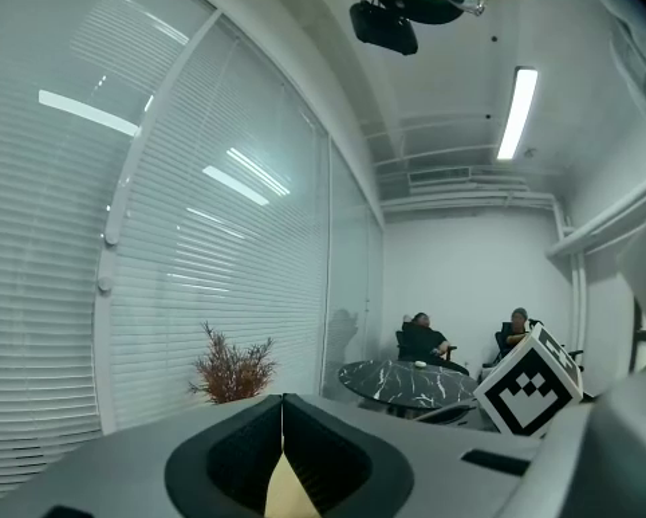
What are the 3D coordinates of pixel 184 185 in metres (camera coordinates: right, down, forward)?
(-0.376, -0.221, 0.479)

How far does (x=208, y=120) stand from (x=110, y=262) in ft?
1.85

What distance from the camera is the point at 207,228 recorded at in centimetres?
53.9

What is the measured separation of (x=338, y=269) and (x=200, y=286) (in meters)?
1.05

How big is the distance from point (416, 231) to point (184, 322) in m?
3.45

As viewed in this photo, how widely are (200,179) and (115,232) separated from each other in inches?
12.11

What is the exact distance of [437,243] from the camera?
3.10 meters

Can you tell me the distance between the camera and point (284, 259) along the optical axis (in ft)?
2.91

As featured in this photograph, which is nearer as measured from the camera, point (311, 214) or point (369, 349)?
point (311, 214)

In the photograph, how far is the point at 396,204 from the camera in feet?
10.23

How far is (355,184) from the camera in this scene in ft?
6.89

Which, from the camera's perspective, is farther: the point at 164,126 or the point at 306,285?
the point at 306,285

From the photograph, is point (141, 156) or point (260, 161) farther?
point (260, 161)

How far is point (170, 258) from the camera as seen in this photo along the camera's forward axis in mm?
426

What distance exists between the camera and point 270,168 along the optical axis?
0.85 m

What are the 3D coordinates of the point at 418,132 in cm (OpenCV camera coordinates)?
(136.6, -177.3, 261.9)

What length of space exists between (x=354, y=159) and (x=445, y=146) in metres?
1.78

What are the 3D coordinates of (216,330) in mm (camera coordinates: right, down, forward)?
(-316, 212, 522)

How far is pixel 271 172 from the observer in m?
0.86

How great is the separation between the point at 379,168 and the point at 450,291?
7.131 ft

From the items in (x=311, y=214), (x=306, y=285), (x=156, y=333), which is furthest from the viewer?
(x=311, y=214)

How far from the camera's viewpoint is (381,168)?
3.24m

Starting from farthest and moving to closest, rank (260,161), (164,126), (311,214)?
1. (311,214)
2. (260,161)
3. (164,126)
